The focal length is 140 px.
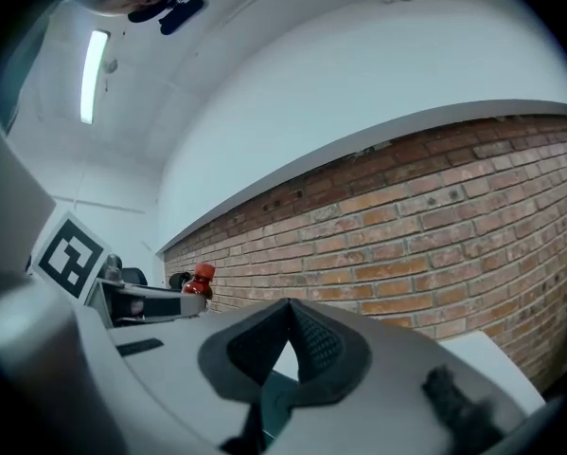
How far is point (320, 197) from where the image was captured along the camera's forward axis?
54.3 cm

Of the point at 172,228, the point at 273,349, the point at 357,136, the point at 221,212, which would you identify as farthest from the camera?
the point at 172,228

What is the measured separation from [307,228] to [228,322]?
514mm

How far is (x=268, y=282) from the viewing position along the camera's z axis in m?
0.64

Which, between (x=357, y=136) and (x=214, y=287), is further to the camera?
(x=214, y=287)

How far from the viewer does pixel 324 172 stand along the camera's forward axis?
1.782ft

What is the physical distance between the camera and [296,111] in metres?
0.48

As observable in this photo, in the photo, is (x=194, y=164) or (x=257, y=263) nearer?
(x=257, y=263)

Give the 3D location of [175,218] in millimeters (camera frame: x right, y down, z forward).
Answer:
(-1040, -89, 1205)

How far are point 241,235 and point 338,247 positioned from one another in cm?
52.7

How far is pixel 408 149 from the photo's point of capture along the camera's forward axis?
0.36 m

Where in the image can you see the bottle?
(200, 278)

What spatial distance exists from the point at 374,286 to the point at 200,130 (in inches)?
72.26

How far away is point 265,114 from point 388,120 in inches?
21.40

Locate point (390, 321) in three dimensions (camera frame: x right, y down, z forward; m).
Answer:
(0.341, 0.303, 0.341)

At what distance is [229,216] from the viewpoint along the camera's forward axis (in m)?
0.88

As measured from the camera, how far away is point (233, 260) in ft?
2.66

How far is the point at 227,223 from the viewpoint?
886 mm
